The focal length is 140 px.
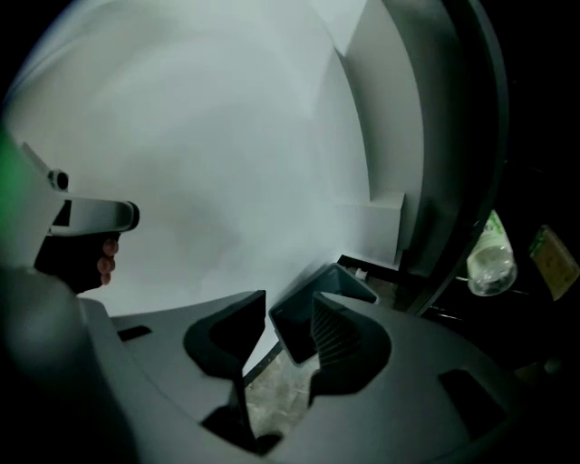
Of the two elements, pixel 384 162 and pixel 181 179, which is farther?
pixel 384 162

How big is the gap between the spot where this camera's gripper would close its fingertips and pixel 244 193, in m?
0.241

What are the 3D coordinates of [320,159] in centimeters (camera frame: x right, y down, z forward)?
(10.8, -23.5, 43.6)

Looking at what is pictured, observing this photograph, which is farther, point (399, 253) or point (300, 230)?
point (399, 253)

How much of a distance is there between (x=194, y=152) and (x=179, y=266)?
0.217m

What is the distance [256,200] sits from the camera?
12.22 inches

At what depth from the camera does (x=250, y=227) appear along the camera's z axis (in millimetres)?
314

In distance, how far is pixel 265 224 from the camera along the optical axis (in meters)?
0.340

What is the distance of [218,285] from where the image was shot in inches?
10.97

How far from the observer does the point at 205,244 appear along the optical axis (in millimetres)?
249

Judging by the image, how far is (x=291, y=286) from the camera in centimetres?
45.0

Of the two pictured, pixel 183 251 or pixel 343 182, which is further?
pixel 343 182

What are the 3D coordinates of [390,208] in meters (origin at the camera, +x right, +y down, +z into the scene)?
(0.320, -0.061, 0.372)

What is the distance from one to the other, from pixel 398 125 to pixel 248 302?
51.8cm

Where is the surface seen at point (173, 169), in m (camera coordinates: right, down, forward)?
(-0.201, -0.103, 0.185)

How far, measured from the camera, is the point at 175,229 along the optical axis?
206 millimetres

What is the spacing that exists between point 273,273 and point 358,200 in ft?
1.236

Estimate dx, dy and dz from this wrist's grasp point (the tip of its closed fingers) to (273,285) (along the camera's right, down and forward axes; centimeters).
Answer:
(-4.0, 12.1, 28.5)

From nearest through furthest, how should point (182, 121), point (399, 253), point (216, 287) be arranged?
point (182, 121), point (216, 287), point (399, 253)

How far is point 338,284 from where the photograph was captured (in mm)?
461

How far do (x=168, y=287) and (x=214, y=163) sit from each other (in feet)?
0.855

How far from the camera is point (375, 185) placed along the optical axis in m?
0.441

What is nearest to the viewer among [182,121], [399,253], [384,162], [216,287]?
[182,121]

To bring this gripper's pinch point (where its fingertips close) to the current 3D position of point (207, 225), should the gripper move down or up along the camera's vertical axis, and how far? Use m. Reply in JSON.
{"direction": "up", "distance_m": 0.059}

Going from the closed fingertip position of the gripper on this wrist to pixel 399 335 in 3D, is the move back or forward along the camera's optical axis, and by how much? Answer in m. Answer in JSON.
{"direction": "back", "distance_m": 0.071}

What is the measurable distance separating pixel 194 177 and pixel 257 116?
0.203m

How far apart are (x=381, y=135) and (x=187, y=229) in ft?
1.853
